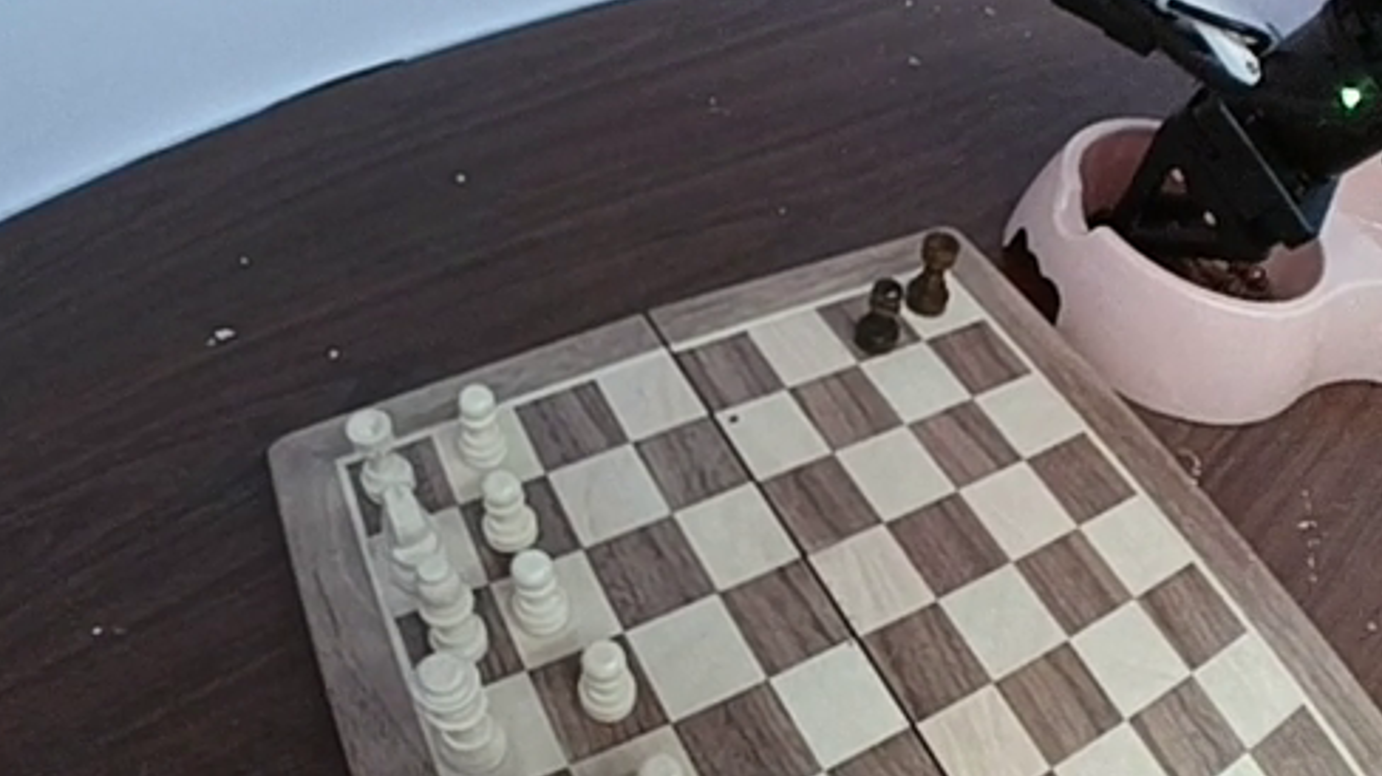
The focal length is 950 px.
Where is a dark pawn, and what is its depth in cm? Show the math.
Location: (876, 332)
Edges: (875, 353), (880, 282)
Span in pixels = √((880 − 875)² + (353 − 282)²) = 71 px
Physical span ≈ 2.6 cm
Distance = focal length × physical span / span in pixels = 950 × 2.6 / 71 = 34.8 cm
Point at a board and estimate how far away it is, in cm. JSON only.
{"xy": [921, 596], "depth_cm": 27.1}
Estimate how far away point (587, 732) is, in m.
0.24
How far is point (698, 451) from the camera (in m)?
0.31
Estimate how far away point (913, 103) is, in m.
0.50
